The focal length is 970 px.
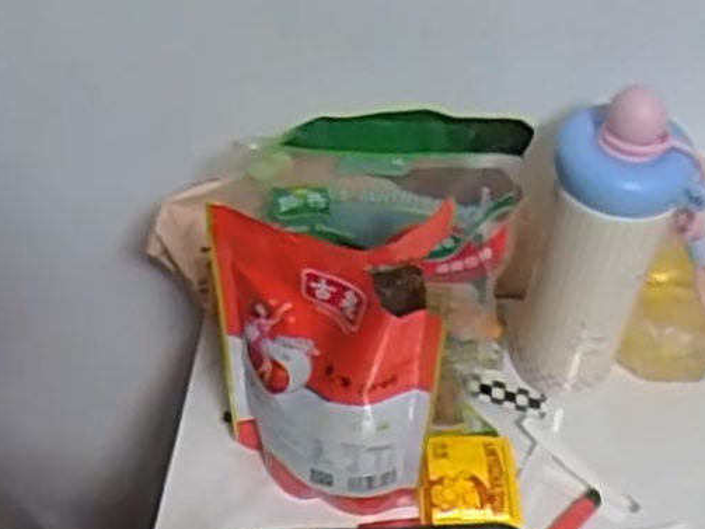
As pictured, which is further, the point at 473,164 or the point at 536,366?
the point at 536,366

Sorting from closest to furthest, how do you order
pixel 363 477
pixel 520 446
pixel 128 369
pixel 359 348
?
pixel 359 348 < pixel 363 477 < pixel 520 446 < pixel 128 369

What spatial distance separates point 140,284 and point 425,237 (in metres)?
0.35

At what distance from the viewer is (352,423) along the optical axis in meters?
0.55

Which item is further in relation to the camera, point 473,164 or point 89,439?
point 89,439

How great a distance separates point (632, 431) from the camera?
2.206 ft

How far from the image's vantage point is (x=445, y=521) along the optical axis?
0.61 meters

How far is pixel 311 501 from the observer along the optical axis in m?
0.62

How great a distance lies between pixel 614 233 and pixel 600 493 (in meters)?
0.18

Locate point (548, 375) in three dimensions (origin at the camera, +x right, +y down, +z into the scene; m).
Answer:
(0.137, 0.077, 0.674)

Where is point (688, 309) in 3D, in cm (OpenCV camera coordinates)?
(24.3, 3.2, 69.9)

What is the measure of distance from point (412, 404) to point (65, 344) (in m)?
0.41

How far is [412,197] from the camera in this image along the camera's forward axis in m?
0.62

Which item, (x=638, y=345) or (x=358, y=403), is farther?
(x=638, y=345)

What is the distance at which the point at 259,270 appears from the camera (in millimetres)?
519

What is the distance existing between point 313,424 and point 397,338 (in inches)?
3.81

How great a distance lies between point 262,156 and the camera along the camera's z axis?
61.1 centimetres

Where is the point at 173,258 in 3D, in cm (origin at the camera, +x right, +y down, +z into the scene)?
(-11.5, -0.4, 62.8)

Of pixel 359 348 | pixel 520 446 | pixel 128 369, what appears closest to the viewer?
pixel 359 348

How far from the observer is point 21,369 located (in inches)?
33.87

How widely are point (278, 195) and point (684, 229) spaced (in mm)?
247

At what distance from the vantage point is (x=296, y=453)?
588mm

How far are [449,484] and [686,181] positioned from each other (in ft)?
0.79
